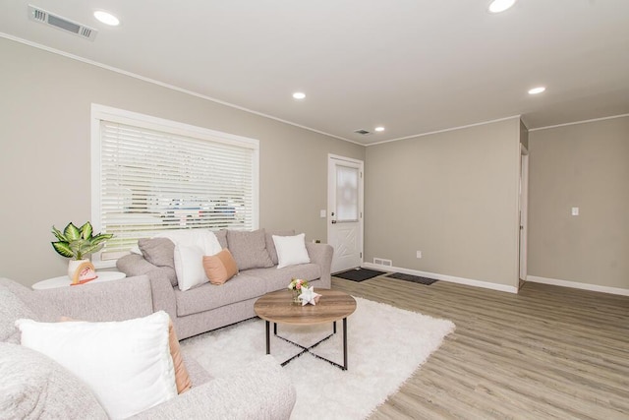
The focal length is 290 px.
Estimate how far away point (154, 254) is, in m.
2.723
